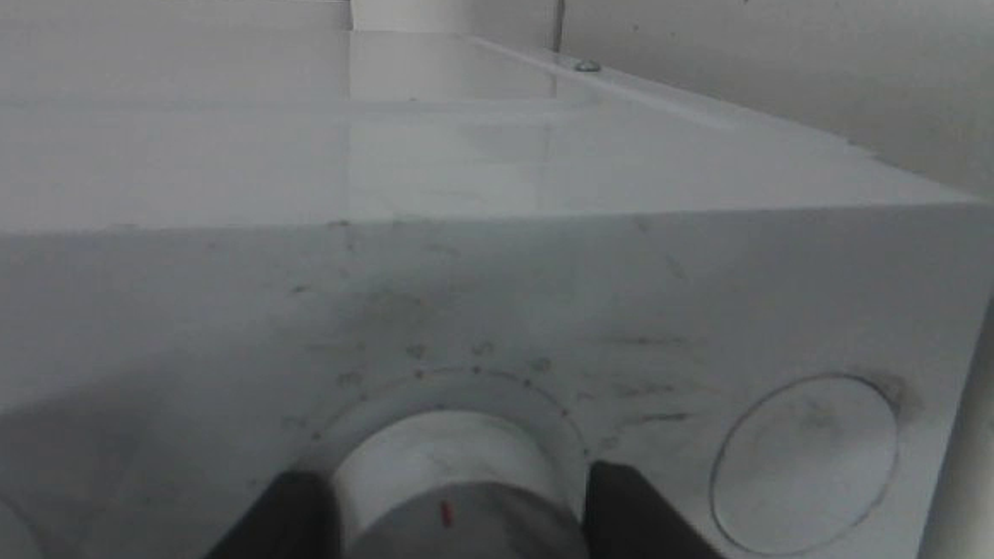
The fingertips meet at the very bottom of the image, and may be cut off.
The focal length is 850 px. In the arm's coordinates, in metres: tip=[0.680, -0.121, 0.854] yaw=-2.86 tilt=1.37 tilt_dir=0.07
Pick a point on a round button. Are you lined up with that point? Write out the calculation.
Round button: at (806, 462)
Where the gripper would land if it went straight down: (448, 536)
Offset right in the picture ≈ -0.009 m, after correcting for the viewing angle (in raw pixels, the point is right of the landing spot)
Offset up in the picture ≈ 0.004 m
Picture right, in the arm's axes = (cos(yaw), sin(yaw)) = (cos(-2.86), sin(-2.86)) = (-0.961, -0.278)
Picture up, in the arm's axes = (-sin(yaw), cos(yaw)) = (0.278, -0.961)
Move = offset right × picture right + offset up × picture up = -0.009 × (-0.961, -0.278) + 0.004 × (0.278, -0.961) = (0.010, -0.001) m
New position = tip + move = (0.680, -0.121) + (0.010, -0.001) = (0.690, -0.122) m
Length of the move = √(0.010² + (-0.001)²) = 0.010 m
Lined up (within 0.02 m)? 0.010 < 0.02, so yes
